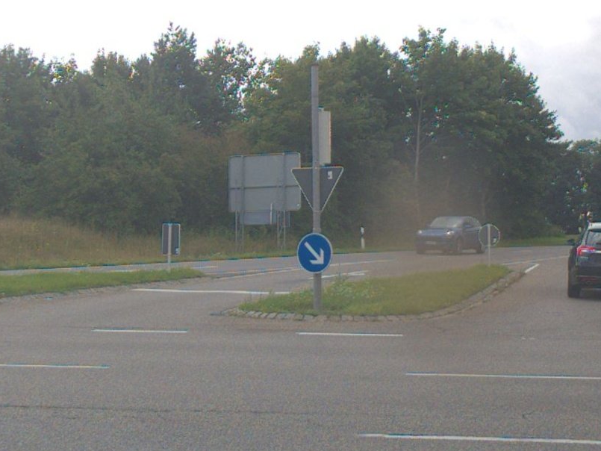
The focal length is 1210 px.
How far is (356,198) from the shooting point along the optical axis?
62.3 m

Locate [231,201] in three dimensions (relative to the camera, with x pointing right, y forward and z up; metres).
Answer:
(-2.87, 50.32, 0.95)

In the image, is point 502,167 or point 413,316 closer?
point 413,316

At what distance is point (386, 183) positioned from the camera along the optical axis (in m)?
64.7

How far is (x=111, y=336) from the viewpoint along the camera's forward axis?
15.8m

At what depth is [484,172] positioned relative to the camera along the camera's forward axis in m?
72.2

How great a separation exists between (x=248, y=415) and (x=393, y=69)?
62533 millimetres

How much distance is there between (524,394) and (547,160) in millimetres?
67096

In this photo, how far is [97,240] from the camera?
45855 mm

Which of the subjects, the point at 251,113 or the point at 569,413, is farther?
the point at 251,113

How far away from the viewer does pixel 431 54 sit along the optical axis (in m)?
70.8

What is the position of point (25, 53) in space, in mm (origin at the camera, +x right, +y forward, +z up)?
(-15331, 66879, 9123)

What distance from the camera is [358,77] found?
71780 millimetres

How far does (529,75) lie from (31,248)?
136 ft

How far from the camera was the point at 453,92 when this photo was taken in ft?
233

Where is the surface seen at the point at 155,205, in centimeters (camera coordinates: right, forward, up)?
(-606, 5033, 80)

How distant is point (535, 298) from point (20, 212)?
1284 inches

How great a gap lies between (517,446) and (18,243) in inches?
1432

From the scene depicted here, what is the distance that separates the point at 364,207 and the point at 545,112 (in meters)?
19.9

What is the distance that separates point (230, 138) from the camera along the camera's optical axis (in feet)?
186

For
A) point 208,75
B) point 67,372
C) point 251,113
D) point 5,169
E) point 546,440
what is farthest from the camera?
point 208,75

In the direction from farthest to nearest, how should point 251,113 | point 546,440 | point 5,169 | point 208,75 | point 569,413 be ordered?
point 208,75 → point 251,113 → point 5,169 → point 569,413 → point 546,440

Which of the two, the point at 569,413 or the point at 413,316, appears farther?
the point at 413,316
